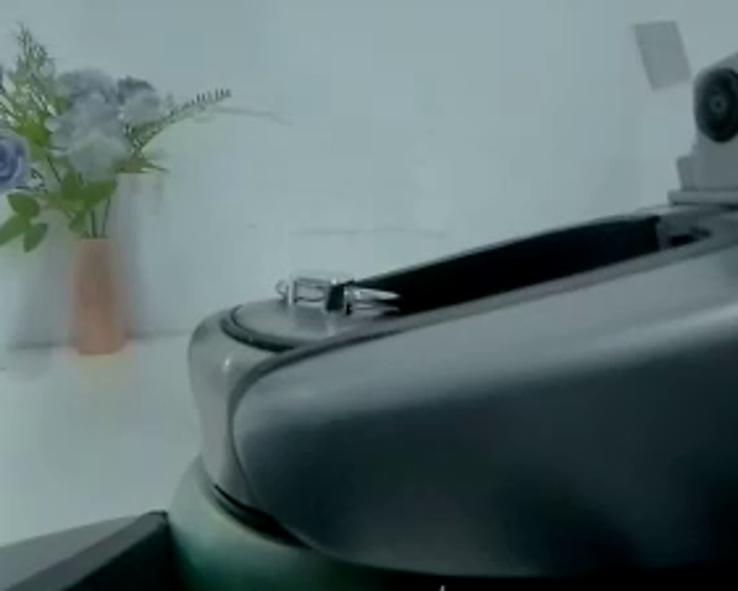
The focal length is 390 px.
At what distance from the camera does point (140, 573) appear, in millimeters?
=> 74 millimeters
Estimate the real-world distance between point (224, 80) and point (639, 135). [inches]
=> 47.3 inches
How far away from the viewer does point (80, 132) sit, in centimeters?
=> 26.4 centimeters
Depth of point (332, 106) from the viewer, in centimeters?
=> 52.7 centimeters
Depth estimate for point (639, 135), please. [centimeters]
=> 108.3 centimeters
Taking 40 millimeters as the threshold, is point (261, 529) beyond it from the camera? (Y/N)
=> Y
